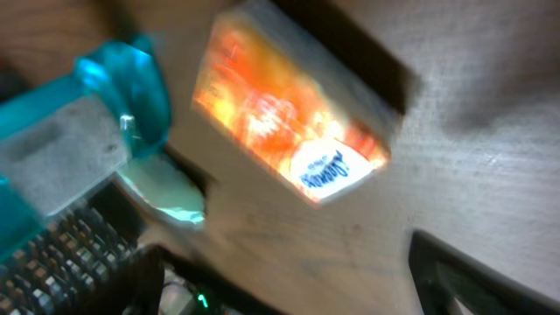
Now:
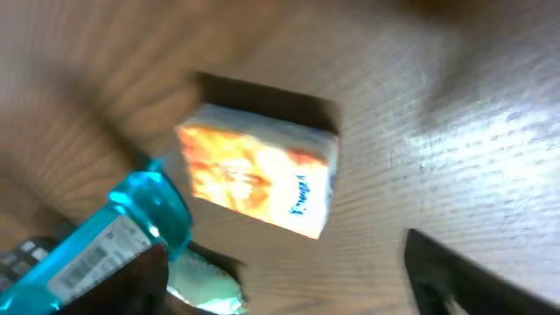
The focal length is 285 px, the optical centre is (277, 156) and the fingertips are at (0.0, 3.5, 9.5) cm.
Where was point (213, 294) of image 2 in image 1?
[176, 202]
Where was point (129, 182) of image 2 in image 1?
[109, 54]
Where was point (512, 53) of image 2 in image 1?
out of view
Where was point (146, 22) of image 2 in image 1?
out of view
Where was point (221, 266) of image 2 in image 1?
[190, 176]
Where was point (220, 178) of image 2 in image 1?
[243, 99]
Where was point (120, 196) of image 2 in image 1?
[94, 68]
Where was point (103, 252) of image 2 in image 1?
[63, 130]
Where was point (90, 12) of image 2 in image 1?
out of view
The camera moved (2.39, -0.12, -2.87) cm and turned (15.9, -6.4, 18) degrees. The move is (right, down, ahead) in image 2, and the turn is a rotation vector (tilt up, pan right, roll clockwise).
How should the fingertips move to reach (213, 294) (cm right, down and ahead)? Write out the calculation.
Same point in image 1: (176, 202)
Lens distortion: small
With the camera's turn undone = (176, 202) rotated by (-15.9, 6.4, -18) degrees = (235, 313)
Shift in x = 235 - 213 = 22 px
Pixels from centre = 235 - 277 = -42 px
Depth = (focal length * move right - pixels from centre * move ahead) / shift = (285 * 2.39 - (-42) * (-2.87)) / 22 = (681.15 - 120.54) / 22 = 560.61 / 22 = 25.5 cm
Right of the camera ≈ -5.8 cm
Down from the camera ≈ 12.5 cm
Offset = (right, down, depth) - fingertips = (-5.8, 12.5, 25.5) - (0.0, 3.5, 9.5) = (-5.8, 9.0, 16.0) cm
Is that point where the fingertips would close? no
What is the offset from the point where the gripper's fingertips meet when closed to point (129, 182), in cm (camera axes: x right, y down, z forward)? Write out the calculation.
Same point in image 1: (109, 54)
Lens distortion: small, but the shift is too small to rely on once the turn is undone
Depth by eye ≈ 20.6 cm
Right of the camera = (x - centre x) * depth / focal length = (129 - 277) * 20.6 / 285 = -10.7 cm
Down from the camera = (y - centre y) * depth / focal length = (182 - 156) * 20.6 / 285 = 1.9 cm
Offset = (right, down, depth) - fingertips = (-10.7, 1.9, 20.6) - (0.0, 3.5, 9.5) = (-10.7, -1.6, 11.1) cm
Is that point where the fingertips would close? no
